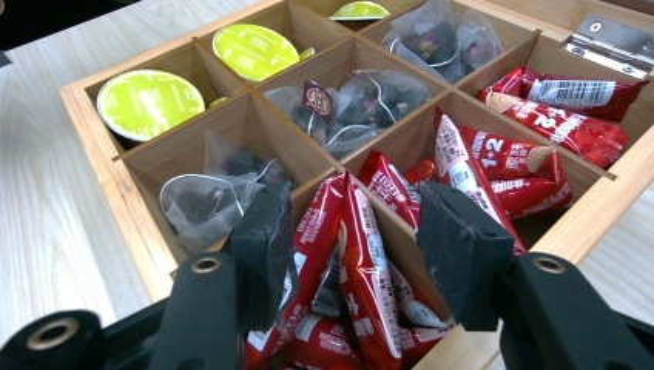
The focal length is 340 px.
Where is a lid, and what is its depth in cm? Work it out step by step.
Location: (148, 99)
Endpoints: (106, 122), (183, 80)
Size in pixels = sqrt((183 - 106)^2 + (122 - 80)^2) = 88 px
True size: about 5.0 cm
Distance = focal length * true size / size in pixels = 340 * 5.0 / 88 = 19.3 cm
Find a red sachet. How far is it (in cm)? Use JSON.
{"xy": [600, 99], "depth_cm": 15.6}
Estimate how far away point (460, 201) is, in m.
0.080
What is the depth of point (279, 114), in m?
0.154
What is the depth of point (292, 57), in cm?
21.4
